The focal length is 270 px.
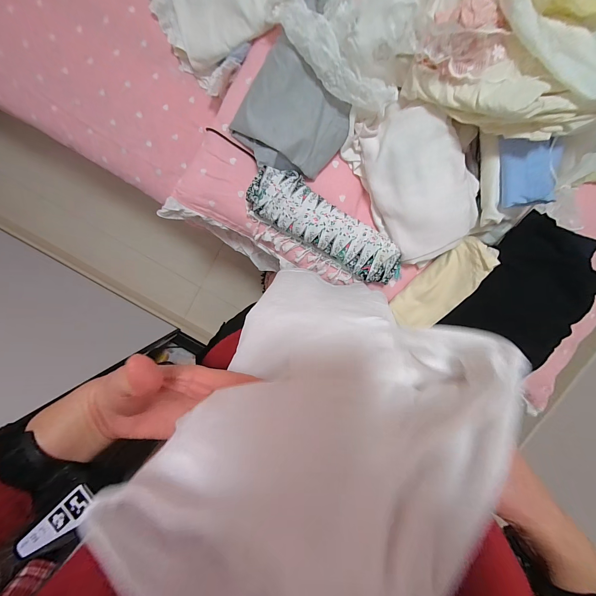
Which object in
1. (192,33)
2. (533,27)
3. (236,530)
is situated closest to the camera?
(236,530)

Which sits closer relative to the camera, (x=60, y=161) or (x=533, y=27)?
(x=533, y=27)

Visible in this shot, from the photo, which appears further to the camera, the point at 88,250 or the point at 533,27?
the point at 88,250

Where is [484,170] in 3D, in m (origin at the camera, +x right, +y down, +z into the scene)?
(0.329, -0.225, 0.477)

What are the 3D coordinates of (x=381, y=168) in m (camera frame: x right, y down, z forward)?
(0.157, -0.243, 0.509)

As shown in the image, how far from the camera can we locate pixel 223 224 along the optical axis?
61.4 centimetres

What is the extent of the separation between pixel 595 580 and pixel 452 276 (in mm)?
443

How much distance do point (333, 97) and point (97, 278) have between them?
1192 millimetres

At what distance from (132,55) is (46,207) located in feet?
3.03

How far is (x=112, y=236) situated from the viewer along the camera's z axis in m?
1.19

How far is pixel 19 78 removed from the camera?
627 mm

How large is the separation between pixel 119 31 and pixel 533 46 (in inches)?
31.67

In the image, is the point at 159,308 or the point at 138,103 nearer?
the point at 138,103

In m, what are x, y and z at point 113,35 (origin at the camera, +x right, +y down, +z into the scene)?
(-0.418, -0.594, 0.613)

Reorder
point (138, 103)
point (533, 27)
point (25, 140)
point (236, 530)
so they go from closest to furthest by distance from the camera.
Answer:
point (236, 530), point (533, 27), point (138, 103), point (25, 140)

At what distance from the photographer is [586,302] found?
467mm

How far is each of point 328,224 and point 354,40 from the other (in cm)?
27.0

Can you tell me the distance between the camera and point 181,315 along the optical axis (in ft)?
4.08

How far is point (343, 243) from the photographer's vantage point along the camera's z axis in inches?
20.75

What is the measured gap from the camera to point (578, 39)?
37.2cm

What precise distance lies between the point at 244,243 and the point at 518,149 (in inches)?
22.42

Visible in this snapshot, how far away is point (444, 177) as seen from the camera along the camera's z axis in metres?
0.47

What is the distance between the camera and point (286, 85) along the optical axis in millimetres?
476
